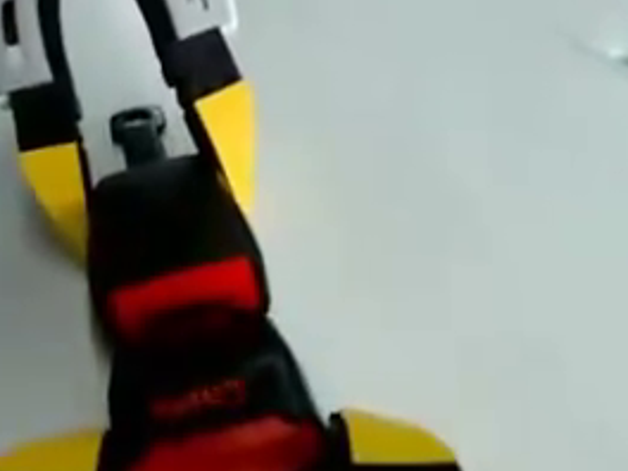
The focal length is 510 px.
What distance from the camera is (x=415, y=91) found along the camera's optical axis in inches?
11.01

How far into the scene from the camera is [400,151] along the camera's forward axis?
23.7 centimetres

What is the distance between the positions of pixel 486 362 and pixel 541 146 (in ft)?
0.452

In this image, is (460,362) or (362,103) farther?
(362,103)

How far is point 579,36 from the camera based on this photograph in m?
0.360

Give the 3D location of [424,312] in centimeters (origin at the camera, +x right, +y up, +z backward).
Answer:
(3.9, -2.6, -16.9)

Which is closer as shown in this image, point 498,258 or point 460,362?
point 460,362

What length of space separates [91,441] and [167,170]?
0.110 m

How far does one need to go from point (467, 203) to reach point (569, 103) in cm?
13.4

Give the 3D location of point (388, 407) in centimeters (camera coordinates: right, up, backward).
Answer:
(2.4, -5.1, -14.3)

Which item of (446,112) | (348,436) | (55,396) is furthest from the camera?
(446,112)

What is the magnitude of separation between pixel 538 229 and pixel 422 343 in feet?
0.261

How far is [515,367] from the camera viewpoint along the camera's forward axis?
0.153 metres

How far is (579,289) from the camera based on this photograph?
0.576 feet

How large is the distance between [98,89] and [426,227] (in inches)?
8.65

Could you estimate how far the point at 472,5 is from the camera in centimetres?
39.8

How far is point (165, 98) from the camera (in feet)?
0.899

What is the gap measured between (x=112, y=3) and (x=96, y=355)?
0.405 m

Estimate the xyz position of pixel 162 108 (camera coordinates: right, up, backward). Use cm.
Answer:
(-8.3, 7.1, -26.6)

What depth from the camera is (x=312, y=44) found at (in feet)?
1.082

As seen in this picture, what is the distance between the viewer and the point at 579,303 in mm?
171

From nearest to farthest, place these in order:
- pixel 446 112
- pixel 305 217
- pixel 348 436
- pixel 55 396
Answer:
pixel 348 436
pixel 55 396
pixel 305 217
pixel 446 112

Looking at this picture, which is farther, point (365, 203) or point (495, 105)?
point (495, 105)
